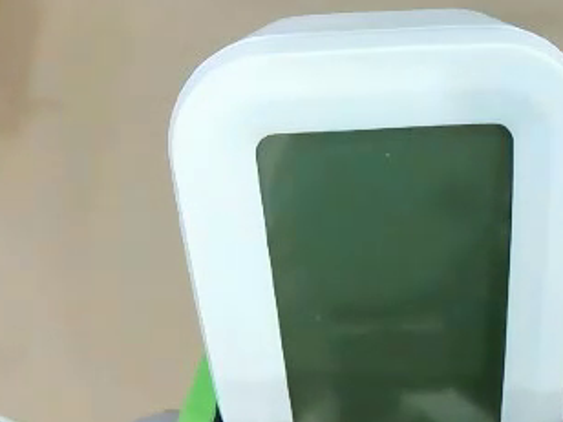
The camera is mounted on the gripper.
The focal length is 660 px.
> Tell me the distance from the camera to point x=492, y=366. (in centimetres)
10.6
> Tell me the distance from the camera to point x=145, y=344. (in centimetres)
57.0
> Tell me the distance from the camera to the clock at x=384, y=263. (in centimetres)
10.1
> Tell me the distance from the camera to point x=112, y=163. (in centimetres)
54.9
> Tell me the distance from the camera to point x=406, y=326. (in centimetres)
10.5
